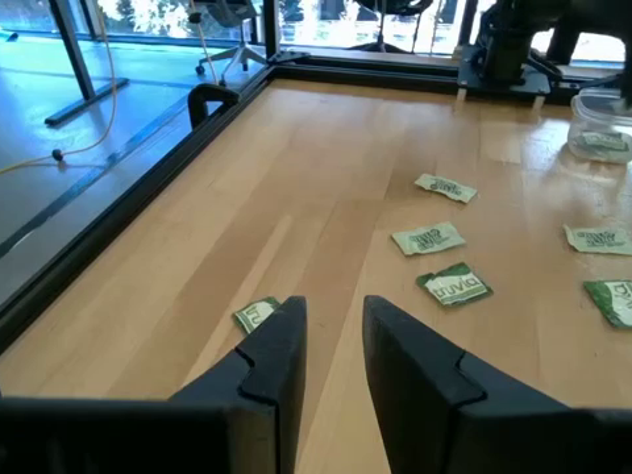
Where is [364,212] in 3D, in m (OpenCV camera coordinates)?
(0.048, -0.025, 0.446)

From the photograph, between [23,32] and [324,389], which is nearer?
[324,389]

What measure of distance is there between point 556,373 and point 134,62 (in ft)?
12.165

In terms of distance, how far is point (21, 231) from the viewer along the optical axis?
1690 mm

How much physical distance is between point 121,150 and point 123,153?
1.57 inches

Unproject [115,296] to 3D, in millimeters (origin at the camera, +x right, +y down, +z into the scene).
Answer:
(-171, 51, 349)

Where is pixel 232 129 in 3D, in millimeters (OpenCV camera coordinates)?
(-119, -151, 596)

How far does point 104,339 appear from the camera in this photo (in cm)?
31.4

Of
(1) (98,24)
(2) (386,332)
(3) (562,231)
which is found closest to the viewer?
(2) (386,332)

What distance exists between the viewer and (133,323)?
0.327 metres

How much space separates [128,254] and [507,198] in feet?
1.287

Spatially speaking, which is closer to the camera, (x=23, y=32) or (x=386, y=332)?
(x=386, y=332)

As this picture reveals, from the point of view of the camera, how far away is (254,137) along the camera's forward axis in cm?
57.5

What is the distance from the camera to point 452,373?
6.8 centimetres

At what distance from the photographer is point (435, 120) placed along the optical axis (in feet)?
2.016

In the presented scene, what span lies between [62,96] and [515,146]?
3.101 metres

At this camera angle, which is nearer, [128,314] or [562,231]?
[128,314]

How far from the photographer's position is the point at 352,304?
0.348 m

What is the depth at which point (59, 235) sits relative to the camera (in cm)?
168.1

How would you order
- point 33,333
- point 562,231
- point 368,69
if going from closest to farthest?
point 33,333 < point 562,231 < point 368,69

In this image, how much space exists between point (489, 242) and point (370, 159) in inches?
7.16

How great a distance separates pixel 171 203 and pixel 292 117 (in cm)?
24.8

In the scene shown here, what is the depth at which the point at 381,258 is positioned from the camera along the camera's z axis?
1.285 feet
